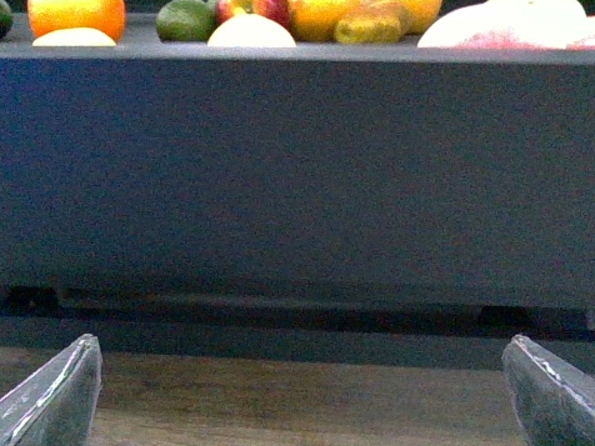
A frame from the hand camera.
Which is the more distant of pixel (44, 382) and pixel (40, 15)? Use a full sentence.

Depth comparison of pixel (44, 382) and pixel (40, 15): the farther is pixel (40, 15).

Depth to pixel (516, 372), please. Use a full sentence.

Looking through the camera, pixel (516, 372) is about 0.099 m away.

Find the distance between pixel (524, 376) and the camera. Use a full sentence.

Looking through the camera, pixel (524, 376) is about 0.097 m away.

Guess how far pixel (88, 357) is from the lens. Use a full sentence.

The depth of pixel (88, 357) is 0.091 m.

